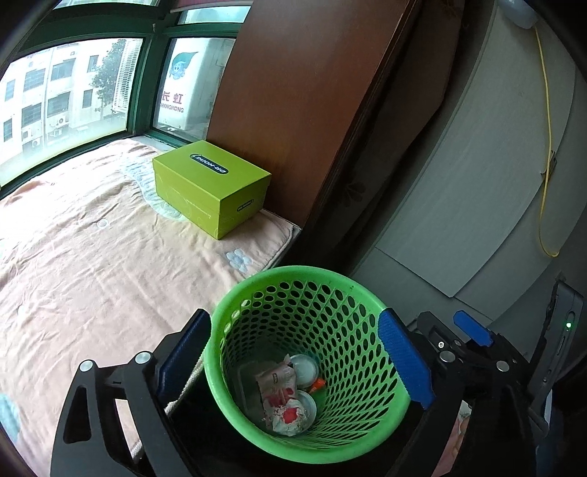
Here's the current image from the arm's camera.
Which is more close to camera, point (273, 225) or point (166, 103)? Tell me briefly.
Point (273, 225) and point (166, 103) differ in depth, and the closer of them is point (273, 225).
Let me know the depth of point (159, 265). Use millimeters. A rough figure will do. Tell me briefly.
Point (159, 265) lies at roughly 300 mm from the camera.
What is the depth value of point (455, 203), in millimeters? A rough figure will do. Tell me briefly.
Point (455, 203) sits 513 mm from the camera.
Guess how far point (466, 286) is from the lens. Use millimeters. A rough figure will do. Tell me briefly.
The range from the camera to point (466, 286) is 617 mm.
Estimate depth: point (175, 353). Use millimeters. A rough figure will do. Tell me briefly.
Point (175, 353) sits 75 mm from the camera.
